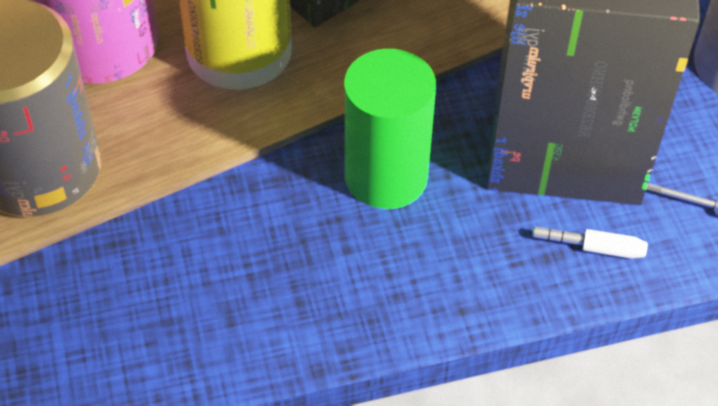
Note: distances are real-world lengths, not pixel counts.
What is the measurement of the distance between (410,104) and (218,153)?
5.43 inches

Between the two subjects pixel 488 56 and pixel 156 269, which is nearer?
pixel 156 269

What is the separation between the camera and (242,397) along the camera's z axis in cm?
69.7

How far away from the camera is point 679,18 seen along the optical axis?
64.7 cm

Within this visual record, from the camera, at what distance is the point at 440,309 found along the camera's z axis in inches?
28.76

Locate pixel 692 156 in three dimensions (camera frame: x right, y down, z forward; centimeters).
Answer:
(20.3, -2.8, 79.5)

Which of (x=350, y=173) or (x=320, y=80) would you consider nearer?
(x=350, y=173)

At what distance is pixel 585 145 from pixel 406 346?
151 mm

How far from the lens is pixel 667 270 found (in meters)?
0.747

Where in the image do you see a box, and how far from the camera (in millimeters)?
(587,95), 700 millimeters

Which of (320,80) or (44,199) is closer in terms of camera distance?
(44,199)

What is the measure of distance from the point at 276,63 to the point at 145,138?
0.307ft

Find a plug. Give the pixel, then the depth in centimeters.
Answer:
(597, 242), 74.4 centimeters

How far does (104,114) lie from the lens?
802 mm

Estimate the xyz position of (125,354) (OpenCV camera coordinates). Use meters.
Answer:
(-0.127, 0.083, 0.712)

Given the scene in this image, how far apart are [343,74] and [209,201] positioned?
0.403 ft

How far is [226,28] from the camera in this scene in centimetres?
77.0

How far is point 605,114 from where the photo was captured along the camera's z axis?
2.332 ft

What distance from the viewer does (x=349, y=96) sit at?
71.0cm
